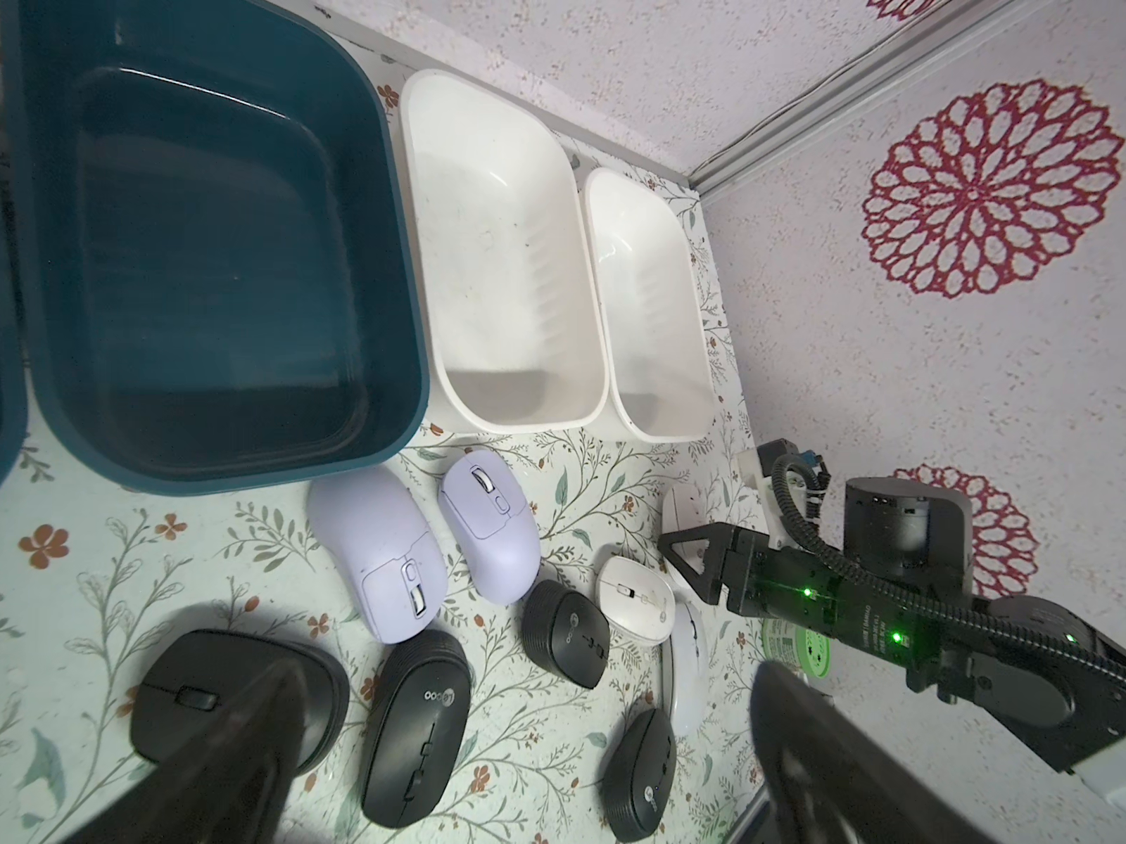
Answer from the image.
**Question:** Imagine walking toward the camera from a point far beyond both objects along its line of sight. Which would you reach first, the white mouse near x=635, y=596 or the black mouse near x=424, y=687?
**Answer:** the white mouse

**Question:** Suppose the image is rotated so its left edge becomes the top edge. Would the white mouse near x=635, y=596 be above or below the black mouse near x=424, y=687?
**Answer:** below

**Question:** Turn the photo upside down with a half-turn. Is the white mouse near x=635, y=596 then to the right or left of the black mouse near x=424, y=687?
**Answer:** left

